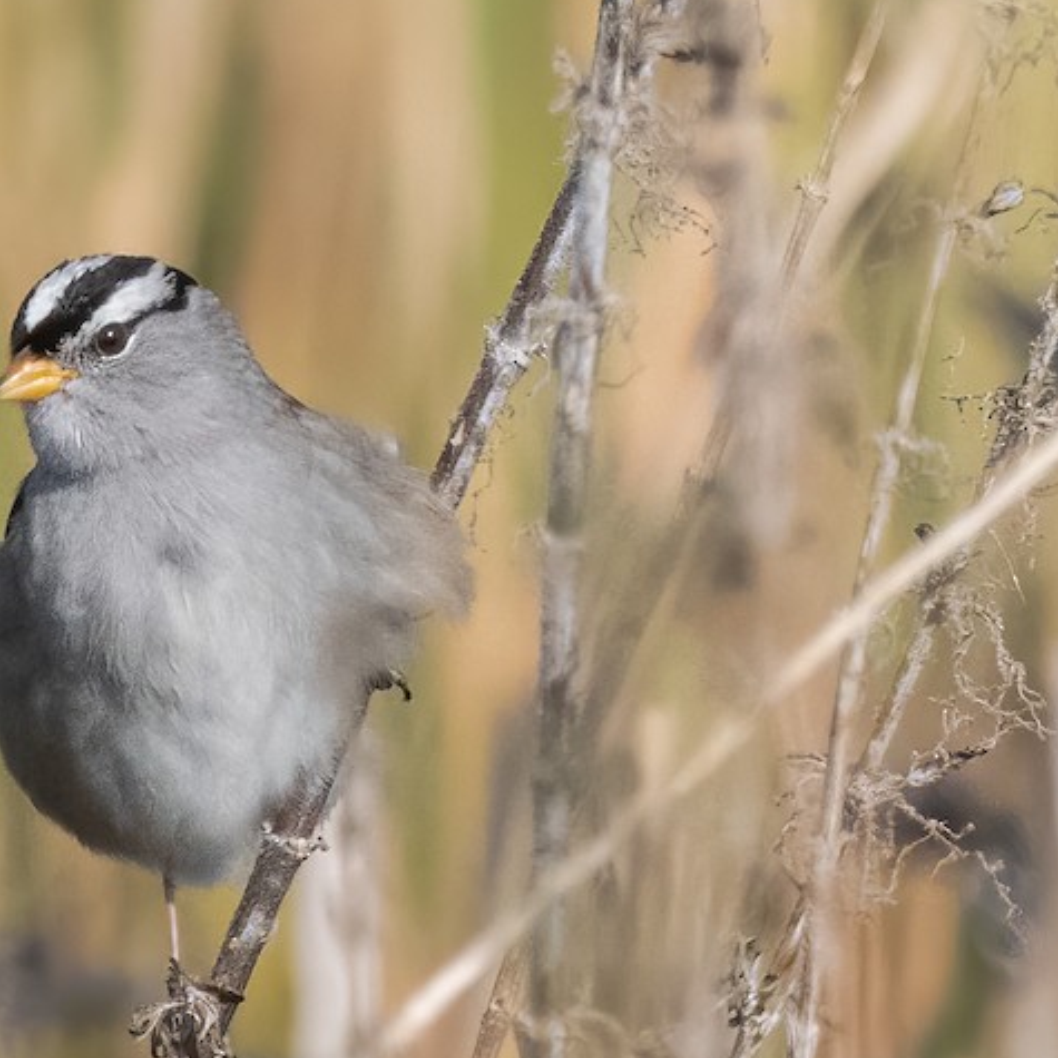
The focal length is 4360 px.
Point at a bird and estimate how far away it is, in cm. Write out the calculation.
Pixel: (188, 573)
Edge pixels: (154, 259), (181, 985)
Apparent span = sqrt((181 - 154)^2 + (985 - 259)^2) = 727 px
Real span ≈ 9.7 cm
Depth = focal length * real span / apparent span = 4360 * 9.7 / 727 = 58.2 cm
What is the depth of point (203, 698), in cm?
57.3
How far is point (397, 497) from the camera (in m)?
0.575
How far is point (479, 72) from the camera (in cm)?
60.2
